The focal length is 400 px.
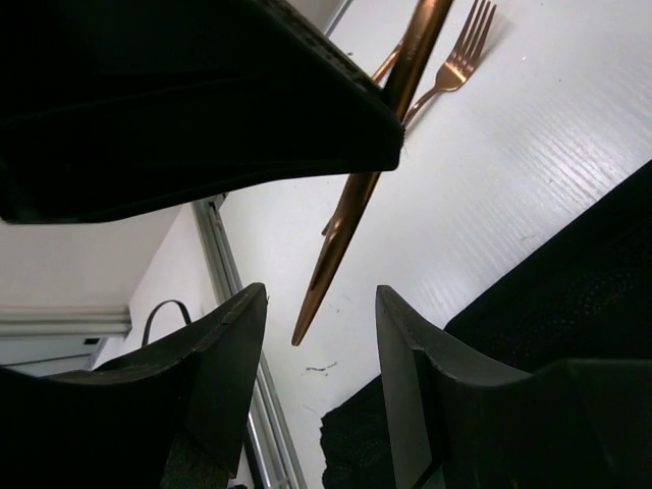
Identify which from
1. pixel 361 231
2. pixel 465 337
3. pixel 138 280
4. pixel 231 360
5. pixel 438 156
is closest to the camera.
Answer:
pixel 231 360

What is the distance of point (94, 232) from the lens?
0.57 m

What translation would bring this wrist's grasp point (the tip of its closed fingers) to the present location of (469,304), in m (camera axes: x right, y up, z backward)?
(0.092, -0.021, -0.108)

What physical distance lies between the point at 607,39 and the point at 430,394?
24.9 cm

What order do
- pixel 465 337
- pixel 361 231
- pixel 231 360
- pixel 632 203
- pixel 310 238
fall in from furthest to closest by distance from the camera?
pixel 310 238 > pixel 361 231 > pixel 465 337 > pixel 632 203 > pixel 231 360

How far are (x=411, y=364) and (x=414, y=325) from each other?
23mm

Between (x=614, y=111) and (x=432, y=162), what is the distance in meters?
0.11

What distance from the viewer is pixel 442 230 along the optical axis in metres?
0.28

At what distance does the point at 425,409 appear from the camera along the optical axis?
0.211ft

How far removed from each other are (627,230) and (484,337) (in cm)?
9.5

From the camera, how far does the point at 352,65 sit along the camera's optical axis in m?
0.09

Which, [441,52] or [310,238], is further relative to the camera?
[310,238]

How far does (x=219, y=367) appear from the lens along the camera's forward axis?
0.303 ft

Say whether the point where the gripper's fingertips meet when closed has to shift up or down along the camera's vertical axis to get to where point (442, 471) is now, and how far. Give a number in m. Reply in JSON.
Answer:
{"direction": "down", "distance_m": 0.018}

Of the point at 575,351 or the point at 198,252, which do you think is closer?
the point at 575,351

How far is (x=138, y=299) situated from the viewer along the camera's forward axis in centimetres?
68.2

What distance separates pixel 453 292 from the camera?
0.27 metres

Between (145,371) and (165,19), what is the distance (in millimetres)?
62

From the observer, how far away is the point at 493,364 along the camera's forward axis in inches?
3.04

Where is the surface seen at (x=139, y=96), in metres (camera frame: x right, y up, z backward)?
(-0.037, 0.027, -0.075)

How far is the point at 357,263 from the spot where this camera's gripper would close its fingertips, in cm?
18.7

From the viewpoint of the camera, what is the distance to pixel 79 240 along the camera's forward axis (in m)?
0.57

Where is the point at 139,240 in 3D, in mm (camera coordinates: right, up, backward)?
(-302, 1, -612)

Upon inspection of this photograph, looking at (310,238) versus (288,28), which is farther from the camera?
(310,238)

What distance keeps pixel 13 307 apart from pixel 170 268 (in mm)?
247

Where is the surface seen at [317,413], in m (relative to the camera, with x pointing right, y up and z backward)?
(-0.015, -0.148, -0.345)

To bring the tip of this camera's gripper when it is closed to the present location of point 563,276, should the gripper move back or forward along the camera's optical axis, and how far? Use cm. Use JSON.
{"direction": "forward", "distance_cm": 6.4}
